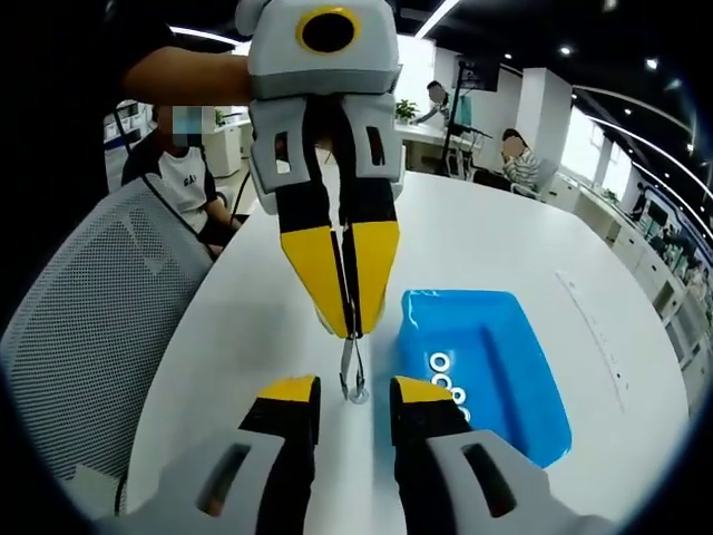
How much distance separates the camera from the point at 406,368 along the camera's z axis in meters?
0.181

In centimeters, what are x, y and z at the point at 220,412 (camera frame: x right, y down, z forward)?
(-11.3, 11.5, 14.2)

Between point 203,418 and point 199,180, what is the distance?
2.540 feet

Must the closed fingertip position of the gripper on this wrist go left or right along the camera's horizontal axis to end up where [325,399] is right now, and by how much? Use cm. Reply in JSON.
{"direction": "left", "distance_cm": 3.0}

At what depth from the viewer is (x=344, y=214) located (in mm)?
104

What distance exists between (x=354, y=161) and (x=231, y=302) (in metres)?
0.210

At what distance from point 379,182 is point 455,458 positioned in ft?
0.359

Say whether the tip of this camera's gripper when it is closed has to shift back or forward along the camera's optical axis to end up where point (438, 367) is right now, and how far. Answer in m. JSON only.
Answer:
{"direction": "forward", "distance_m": 0.065}

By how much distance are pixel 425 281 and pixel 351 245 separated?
210 millimetres

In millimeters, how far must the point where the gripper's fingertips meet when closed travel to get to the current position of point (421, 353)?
48

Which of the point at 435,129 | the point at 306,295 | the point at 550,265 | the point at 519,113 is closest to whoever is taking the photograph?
the point at 306,295

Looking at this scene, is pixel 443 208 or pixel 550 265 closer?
pixel 550 265

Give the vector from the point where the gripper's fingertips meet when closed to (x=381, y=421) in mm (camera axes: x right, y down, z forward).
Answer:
(14, 55, 30)

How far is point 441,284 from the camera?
0.930ft

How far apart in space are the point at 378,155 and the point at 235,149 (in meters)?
3.577

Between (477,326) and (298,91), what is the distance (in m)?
0.254

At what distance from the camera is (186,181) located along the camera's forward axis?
1.820ft

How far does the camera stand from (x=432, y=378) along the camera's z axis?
18.1cm

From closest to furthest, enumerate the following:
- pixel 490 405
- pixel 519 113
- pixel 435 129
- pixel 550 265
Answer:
pixel 490 405, pixel 550 265, pixel 435 129, pixel 519 113

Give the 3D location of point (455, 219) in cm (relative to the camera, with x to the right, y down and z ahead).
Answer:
(19.4, -10.6, 43.7)

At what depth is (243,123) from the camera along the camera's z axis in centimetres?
273.6

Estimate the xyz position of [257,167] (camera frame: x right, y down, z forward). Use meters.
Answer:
(-0.046, -0.048, 0.094)

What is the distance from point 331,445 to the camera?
0.138 meters

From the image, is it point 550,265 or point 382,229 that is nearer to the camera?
point 382,229

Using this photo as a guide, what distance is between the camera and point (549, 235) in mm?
455

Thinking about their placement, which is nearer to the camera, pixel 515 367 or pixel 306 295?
pixel 515 367

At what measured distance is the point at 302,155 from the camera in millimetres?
97
